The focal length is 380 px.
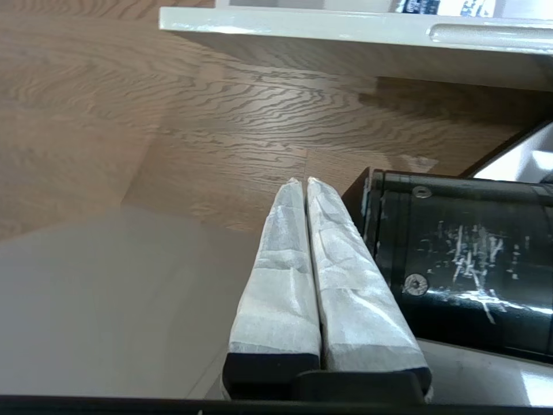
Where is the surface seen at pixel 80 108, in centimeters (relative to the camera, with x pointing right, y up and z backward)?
(-59.8, 30.2, -113.3)

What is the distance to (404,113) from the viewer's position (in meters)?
0.835

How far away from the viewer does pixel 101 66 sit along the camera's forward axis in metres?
1.069

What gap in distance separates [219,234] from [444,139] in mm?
578

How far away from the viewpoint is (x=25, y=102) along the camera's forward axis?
1193mm

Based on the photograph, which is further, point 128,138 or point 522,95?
point 128,138

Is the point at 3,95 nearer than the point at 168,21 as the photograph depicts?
No

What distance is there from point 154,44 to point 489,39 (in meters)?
0.926

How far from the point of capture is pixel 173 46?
0.972 meters

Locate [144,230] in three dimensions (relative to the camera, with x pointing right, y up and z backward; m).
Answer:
(-0.333, -0.060, -0.940)

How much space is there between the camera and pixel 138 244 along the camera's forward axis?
85.0 cm

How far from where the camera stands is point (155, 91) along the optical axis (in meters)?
1.024

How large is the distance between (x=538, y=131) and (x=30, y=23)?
4.402 ft

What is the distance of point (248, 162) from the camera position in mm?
976

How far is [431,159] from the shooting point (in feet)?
2.750

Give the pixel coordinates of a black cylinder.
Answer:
(478, 276)

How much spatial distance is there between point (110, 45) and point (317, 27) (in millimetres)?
958
